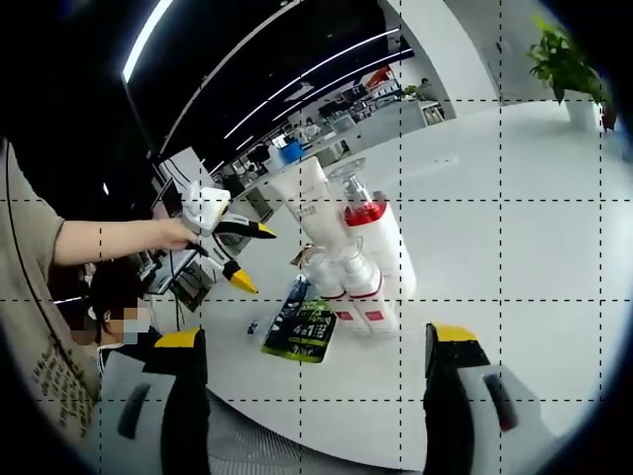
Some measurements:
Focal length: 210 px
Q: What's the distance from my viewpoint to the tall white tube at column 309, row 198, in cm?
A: 20.1
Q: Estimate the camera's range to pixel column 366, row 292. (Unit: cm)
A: 15.9
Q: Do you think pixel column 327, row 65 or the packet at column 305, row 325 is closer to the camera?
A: packet at column 305, row 325
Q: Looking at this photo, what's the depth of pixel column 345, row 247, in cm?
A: 16.3
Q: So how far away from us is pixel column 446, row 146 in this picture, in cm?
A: 51.3
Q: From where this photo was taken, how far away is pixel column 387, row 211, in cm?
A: 17.9
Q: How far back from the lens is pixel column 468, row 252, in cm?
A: 21.3
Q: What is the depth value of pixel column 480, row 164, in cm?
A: 33.8
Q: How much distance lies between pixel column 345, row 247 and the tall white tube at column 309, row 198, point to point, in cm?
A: 6.7
